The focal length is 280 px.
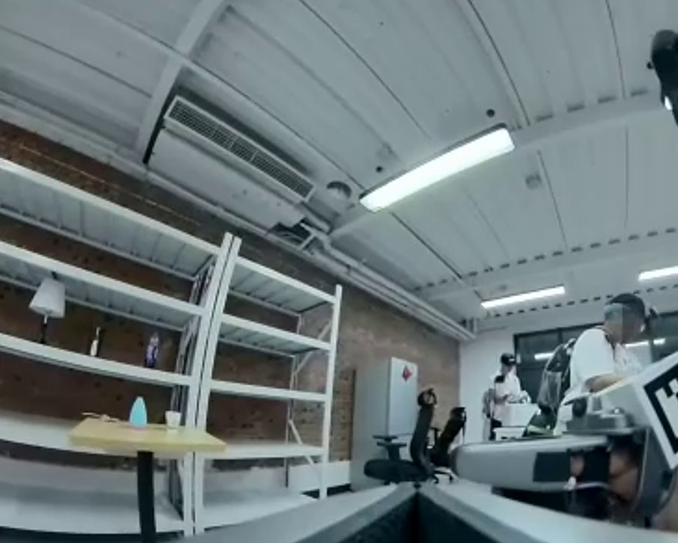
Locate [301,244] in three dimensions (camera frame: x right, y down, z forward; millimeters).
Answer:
(-368, -268, 2928)

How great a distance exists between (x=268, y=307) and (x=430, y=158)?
6.223 feet

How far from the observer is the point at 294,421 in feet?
8.213

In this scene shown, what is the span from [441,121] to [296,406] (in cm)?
271.8

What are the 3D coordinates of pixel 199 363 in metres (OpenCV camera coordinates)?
(-0.844, 0.496, 1.604)

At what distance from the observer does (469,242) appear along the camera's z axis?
3035 mm

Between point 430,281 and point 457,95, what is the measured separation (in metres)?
2.714

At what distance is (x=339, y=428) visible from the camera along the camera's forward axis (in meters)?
2.771

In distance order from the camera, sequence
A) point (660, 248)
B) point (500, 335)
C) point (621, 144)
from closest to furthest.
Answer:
point (621, 144)
point (660, 248)
point (500, 335)

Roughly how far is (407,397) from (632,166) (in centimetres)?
314.3

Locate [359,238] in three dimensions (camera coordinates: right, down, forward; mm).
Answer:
(229, -381, 3368)

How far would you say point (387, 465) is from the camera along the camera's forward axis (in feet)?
6.365

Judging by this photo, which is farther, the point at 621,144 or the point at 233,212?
the point at 233,212

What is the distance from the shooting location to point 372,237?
130.01 inches

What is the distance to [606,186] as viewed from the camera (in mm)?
1835

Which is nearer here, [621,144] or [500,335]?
[621,144]

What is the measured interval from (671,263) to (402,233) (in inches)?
143.27

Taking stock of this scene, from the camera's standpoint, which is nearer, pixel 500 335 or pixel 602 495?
pixel 602 495

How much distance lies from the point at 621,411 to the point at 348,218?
283.6 centimetres

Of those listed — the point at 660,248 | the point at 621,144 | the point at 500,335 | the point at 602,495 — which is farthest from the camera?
the point at 500,335

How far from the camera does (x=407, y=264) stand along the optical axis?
12.125 feet

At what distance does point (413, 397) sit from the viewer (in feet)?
9.347

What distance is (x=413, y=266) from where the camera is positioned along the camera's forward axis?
12.212 feet
